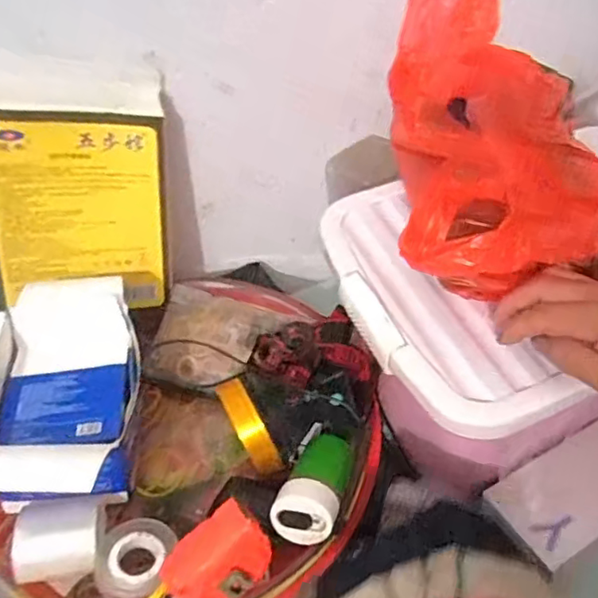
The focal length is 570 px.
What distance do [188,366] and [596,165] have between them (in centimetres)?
39.8

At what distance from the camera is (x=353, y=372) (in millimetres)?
484

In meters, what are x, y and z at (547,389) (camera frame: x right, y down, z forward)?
(0.177, 0.065, 0.382)

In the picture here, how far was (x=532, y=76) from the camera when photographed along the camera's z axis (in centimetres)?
36.4

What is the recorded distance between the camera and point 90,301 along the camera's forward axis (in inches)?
20.23

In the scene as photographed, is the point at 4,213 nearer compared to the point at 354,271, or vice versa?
the point at 354,271

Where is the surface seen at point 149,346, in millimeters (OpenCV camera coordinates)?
(-136, 46, 592)

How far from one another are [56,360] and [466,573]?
1.155 feet

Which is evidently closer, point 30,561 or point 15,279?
point 30,561

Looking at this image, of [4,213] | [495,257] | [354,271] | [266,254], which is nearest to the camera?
[495,257]

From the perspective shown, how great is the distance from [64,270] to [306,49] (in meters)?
0.316

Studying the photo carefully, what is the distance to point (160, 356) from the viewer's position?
582 millimetres

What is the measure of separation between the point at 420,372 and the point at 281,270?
359 millimetres

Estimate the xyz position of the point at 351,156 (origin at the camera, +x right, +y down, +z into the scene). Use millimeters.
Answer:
(59, -152, 617)

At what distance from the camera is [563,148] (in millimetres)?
345

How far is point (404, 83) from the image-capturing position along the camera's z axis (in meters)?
0.480

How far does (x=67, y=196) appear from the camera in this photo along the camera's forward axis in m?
0.538

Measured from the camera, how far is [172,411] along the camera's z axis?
0.559 meters

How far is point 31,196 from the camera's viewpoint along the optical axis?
1.725ft

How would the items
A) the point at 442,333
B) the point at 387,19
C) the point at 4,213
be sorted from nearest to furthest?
the point at 442,333 < the point at 4,213 < the point at 387,19

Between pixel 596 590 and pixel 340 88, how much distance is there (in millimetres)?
565

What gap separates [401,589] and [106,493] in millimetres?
250
